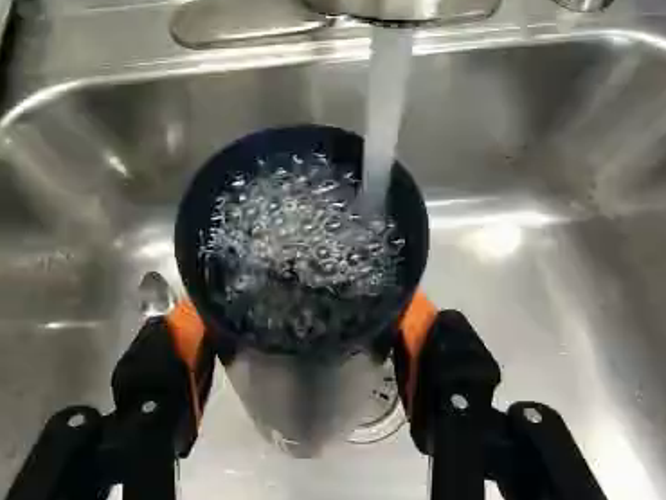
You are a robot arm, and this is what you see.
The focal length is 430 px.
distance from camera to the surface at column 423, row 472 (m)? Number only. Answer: 0.404
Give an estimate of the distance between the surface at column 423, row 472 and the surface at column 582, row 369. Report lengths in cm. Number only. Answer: 17.4
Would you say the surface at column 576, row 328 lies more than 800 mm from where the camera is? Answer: no
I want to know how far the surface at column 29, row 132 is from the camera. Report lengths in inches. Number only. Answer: 11.7
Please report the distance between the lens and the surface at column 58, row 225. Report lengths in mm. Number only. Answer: 333
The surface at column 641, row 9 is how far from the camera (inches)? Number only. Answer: 13.1
